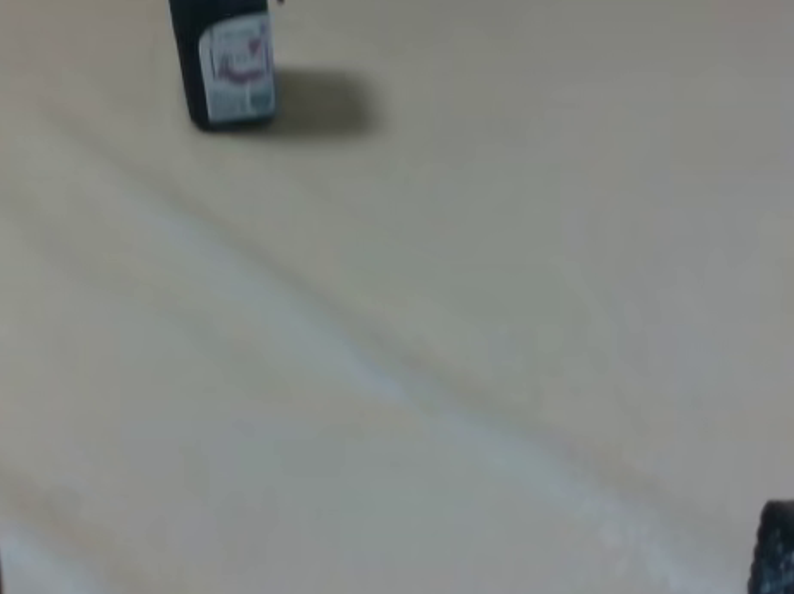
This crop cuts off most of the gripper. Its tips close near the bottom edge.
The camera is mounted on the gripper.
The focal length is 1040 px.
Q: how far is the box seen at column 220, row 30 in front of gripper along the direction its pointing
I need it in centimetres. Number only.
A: 36.5
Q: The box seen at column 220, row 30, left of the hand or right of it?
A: left
